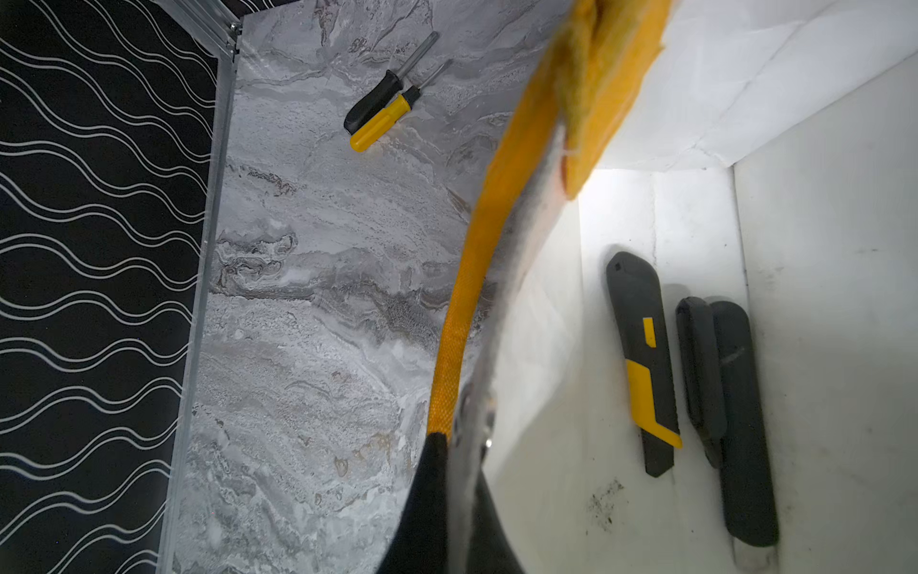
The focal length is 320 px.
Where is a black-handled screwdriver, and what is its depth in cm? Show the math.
Pixel: (390, 84)
Edges: (347, 130), (437, 32)
Size in the image = √((437 - 347)² + (130 - 32)²) = 133 px
Real size ≈ 14.7 cm
Distance = focal length × real size / size in the image = 320 × 14.7 / 133 = 35.4 cm
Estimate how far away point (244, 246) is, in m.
0.371
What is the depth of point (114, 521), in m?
0.314
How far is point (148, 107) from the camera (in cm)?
38.5
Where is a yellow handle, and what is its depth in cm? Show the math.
Pixel: (384, 120)
Edges: (352, 148), (406, 100)
Size in the image = √((406 - 352)² + (148 - 100)²) = 72 px
Real size ≈ 7.4 cm
Distance = focal length × real size / size in the image = 320 × 7.4 / 72 = 32.9 cm
